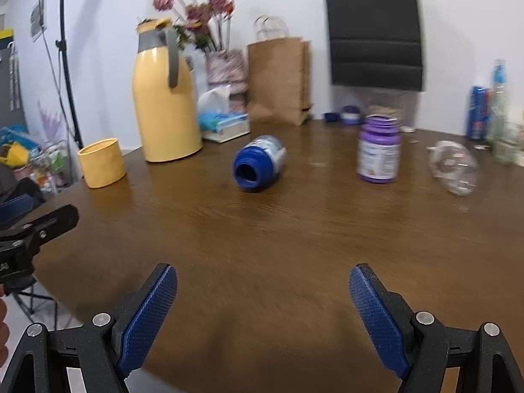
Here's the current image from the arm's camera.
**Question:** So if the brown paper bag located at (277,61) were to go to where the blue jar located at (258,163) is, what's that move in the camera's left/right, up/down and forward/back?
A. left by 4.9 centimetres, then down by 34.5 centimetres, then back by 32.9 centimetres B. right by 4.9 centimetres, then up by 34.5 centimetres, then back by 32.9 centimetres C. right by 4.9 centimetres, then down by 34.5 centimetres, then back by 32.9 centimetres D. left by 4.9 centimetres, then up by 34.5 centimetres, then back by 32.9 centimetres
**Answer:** A

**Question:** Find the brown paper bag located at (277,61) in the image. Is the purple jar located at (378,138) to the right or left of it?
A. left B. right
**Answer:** B

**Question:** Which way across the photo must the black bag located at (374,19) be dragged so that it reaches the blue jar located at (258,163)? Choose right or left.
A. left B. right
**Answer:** A

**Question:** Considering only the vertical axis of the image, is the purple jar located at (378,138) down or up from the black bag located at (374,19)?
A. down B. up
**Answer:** A

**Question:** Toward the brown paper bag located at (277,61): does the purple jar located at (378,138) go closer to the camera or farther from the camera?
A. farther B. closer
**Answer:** A

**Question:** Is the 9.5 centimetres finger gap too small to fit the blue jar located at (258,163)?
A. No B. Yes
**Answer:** A

